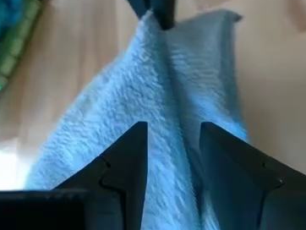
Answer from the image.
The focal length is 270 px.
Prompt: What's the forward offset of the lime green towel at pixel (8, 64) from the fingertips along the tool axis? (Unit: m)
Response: 0.243 m

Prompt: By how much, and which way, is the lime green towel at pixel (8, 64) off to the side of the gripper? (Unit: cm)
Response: Left by 19.7 cm

